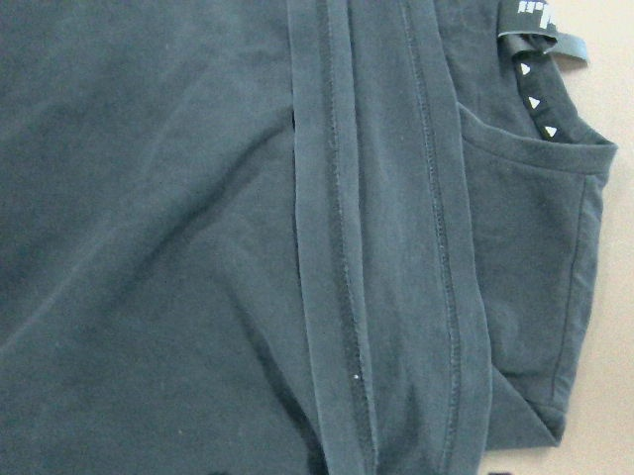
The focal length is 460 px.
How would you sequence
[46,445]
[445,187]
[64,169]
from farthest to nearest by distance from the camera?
[445,187] → [64,169] → [46,445]

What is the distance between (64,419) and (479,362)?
7.59 inches

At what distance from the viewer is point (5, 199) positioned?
0.697 feet

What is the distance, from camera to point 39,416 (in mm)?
195

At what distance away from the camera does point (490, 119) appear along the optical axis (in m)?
0.259

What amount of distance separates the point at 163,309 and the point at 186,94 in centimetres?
10.7

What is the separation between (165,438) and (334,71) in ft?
0.642

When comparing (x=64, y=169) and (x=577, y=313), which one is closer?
(x=64, y=169)

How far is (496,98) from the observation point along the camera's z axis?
260 millimetres

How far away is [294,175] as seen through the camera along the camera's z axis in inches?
9.05

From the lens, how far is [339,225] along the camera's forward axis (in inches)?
8.78

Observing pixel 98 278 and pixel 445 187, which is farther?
pixel 445 187

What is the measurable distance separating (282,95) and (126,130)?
0.080 meters

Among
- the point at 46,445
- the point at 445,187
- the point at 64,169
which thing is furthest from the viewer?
the point at 445,187

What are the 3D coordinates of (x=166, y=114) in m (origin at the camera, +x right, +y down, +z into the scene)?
(-0.075, -0.061, 0.228)

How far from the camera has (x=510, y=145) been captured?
0.831 ft

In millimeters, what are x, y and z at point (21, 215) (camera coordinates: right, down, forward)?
(-138, -10, 212)

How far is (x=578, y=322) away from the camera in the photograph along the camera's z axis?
0.245 m

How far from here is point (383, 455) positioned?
0.690 feet

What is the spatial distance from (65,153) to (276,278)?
117 mm

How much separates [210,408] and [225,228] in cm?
8.2

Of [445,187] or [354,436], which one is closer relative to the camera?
[354,436]

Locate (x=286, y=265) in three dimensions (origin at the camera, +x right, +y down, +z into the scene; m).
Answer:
(-0.015, 0.014, 0.219)
